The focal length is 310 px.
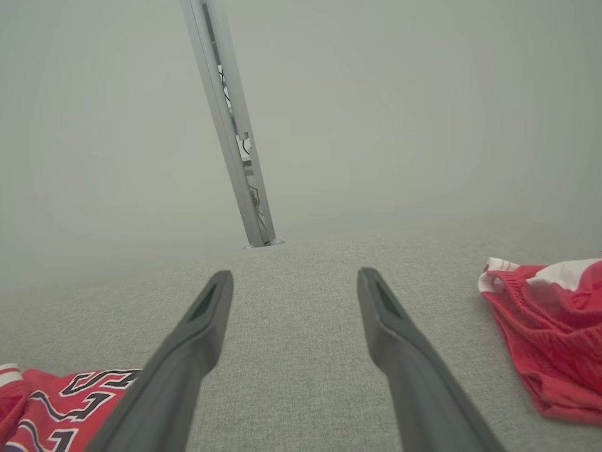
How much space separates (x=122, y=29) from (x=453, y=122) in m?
0.677

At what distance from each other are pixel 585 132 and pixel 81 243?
3.894ft

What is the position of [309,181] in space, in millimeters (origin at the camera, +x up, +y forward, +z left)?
(99, 715, -19)

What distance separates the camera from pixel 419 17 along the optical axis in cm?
59.9

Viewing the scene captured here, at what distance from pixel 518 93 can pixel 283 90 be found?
1.542ft

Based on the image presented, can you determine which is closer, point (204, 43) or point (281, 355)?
point (281, 355)

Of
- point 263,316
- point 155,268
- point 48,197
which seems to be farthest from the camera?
point 48,197

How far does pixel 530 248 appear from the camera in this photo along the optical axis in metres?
0.345

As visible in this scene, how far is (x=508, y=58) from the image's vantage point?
62.1 cm

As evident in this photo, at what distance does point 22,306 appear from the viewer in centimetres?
42.3

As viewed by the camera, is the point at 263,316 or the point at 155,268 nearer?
the point at 263,316

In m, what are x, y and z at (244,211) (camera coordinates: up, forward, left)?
(0.034, 0.741, 0.134)

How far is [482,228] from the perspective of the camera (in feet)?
1.319

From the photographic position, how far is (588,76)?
629 millimetres

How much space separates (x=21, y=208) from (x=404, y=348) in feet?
3.152

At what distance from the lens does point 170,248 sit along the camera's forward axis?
2.531ft

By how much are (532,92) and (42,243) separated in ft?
3.852

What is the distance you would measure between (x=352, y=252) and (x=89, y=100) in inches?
24.88

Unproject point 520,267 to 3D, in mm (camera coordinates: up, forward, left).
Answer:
(-36, 268, -189)

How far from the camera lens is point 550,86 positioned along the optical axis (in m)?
0.637

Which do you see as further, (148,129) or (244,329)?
(148,129)

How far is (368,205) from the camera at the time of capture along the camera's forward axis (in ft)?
2.408

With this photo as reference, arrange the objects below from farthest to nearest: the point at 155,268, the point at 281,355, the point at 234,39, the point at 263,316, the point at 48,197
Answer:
1. the point at 48,197
2. the point at 234,39
3. the point at 155,268
4. the point at 263,316
5. the point at 281,355
